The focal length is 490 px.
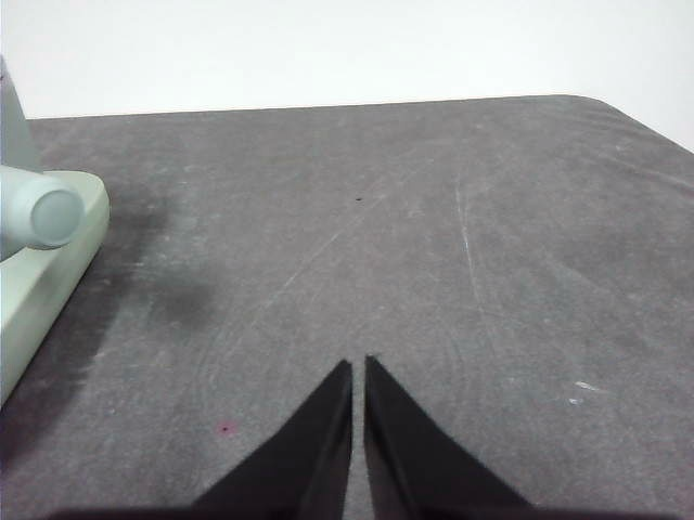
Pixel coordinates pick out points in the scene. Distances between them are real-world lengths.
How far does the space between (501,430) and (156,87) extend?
0.61m

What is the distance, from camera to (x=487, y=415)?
0.824 feet

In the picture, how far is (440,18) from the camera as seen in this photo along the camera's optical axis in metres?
0.64

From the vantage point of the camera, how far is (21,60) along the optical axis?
2.009 ft

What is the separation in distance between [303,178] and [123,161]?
20.0cm

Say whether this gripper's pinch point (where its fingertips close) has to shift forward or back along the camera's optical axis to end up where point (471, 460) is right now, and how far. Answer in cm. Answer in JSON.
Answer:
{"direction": "back", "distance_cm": 4.6}

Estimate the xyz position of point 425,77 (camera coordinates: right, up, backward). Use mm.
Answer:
(97, 251, -680)

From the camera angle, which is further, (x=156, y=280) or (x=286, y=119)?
(x=286, y=119)

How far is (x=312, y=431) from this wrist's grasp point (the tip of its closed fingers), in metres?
0.04

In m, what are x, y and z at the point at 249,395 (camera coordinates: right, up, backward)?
(-0.057, -0.074, -0.262)

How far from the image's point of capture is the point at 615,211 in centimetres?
42.7

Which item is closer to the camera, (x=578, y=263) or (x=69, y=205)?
(x=69, y=205)

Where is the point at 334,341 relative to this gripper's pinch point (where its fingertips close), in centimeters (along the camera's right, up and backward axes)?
(-1.4, -2.1, -17.2)

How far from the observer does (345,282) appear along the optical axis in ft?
1.13

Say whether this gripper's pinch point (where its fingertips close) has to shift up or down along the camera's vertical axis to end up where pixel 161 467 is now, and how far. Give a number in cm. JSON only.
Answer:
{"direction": "down", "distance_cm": 6.7}

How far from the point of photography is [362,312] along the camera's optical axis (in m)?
0.32

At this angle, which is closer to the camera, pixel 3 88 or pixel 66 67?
pixel 3 88

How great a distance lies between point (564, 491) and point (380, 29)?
0.59 meters

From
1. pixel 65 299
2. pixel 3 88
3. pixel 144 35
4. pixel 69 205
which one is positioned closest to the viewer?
pixel 69 205

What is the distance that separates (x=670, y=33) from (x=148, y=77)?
710mm

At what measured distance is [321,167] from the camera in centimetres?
51.1

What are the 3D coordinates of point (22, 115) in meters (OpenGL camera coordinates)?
(-0.196, 0.084, -0.288)

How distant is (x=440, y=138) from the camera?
581 millimetres

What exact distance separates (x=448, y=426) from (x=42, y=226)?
206 millimetres

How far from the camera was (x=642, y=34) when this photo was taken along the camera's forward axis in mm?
672

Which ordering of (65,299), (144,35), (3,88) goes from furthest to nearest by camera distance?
(144,35), (65,299), (3,88)

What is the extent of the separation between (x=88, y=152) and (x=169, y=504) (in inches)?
17.91
